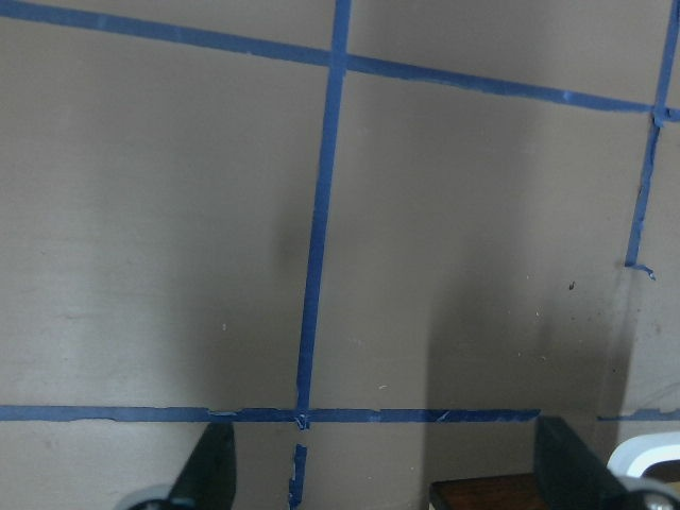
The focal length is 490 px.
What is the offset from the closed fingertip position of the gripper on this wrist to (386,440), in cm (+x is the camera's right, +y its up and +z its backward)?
(1.9, -7.5, -19.5)

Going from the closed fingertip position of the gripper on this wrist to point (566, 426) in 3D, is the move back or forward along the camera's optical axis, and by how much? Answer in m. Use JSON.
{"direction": "back", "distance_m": 0.023}

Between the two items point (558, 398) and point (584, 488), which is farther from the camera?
point (558, 398)

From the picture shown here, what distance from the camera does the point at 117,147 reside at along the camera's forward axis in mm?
295

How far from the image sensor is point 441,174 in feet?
1.11

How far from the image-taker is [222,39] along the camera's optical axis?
0.976ft

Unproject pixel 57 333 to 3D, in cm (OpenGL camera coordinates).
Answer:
(-17.5, -4.7, -30.2)

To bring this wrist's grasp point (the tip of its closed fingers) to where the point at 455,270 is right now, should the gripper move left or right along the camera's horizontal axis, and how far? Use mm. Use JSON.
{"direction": "right", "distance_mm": 67}

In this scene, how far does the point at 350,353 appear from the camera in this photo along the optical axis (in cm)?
34.1

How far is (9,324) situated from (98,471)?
0.357ft

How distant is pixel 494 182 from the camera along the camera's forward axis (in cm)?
34.6

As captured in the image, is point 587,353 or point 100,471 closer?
point 100,471

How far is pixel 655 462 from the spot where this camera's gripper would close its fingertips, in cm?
13.9

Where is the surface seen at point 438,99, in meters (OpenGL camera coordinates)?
(0.064, 0.106, -0.330)

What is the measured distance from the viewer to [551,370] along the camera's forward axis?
1.229ft

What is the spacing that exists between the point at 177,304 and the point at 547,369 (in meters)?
0.27

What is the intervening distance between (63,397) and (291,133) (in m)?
0.22

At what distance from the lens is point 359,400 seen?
0.35 meters

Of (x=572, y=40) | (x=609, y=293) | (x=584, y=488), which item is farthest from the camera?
(x=609, y=293)

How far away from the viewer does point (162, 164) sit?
0.30 m

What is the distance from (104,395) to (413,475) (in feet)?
0.73

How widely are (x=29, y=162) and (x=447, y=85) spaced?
0.865 feet

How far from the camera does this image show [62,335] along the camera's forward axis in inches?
11.91

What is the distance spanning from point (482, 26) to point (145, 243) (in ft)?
0.86

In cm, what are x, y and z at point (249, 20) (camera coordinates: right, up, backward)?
(-5.7, 14.4, -30.0)

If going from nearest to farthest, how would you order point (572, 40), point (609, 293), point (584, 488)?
point (584, 488)
point (572, 40)
point (609, 293)
